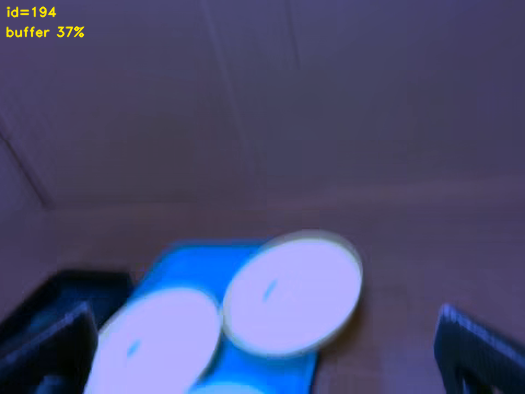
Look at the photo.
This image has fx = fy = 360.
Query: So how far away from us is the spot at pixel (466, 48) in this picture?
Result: 19.8 inches
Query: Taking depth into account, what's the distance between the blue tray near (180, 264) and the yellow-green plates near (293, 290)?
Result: 8.9 inches
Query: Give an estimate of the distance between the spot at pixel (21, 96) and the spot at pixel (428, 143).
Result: 36.0 inches
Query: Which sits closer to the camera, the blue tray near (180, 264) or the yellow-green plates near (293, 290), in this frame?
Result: the yellow-green plates
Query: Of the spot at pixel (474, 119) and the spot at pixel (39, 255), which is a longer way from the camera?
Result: the spot at pixel (39, 255)
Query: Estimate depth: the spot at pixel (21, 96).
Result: 33.5 inches
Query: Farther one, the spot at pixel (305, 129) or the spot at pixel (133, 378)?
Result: the spot at pixel (305, 129)
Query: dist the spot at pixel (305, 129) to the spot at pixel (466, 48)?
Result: 10.8 inches
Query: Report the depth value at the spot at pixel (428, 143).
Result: 23.3 inches
